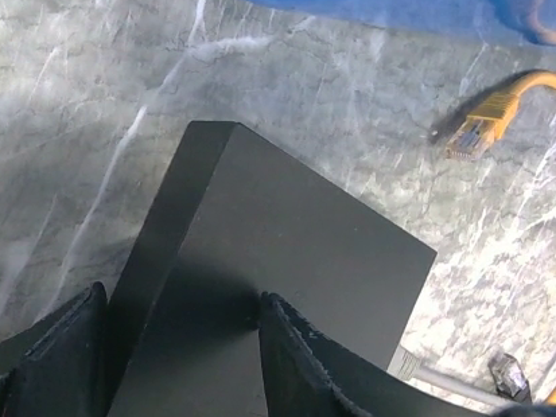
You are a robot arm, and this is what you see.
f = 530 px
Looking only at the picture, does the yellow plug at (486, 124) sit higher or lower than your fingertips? higher
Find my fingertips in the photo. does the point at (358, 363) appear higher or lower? lower
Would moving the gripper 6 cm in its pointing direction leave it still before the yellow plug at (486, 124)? yes
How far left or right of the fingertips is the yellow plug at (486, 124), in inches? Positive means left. -4.6
